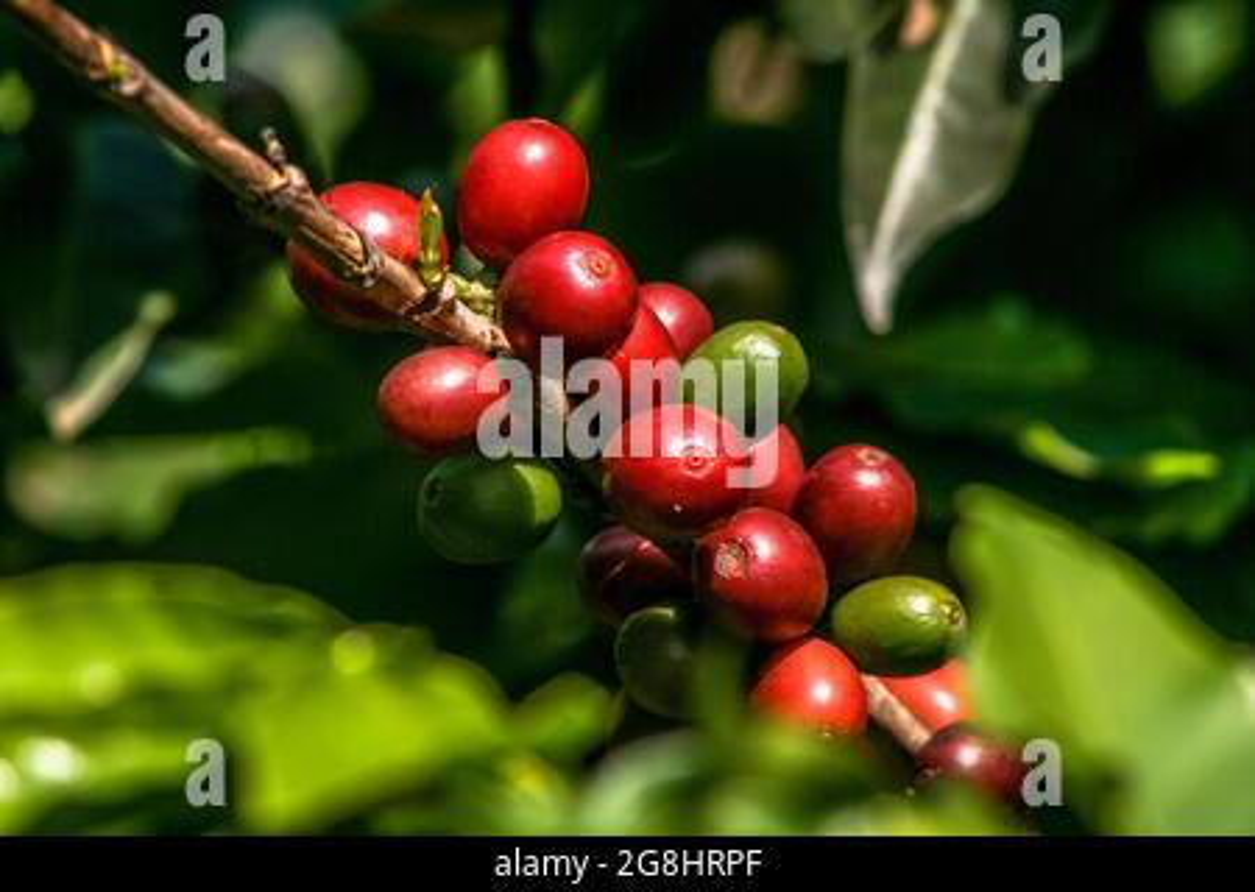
What would a ruler say the cluster of coffee cherries is, lengthwise? Answer: ~93 mm
the red coffee cherry @ (383, 229) how wide Answer: ~15 mm
How wide is the green coffee cherry @ (486, 508) from the gripper's point of view? Answer: ~11 mm
Estimate the real-world distance between the stem @ (893, 714) and the cluster of coffee cherries @ (673, 489). Answer: ~40 mm
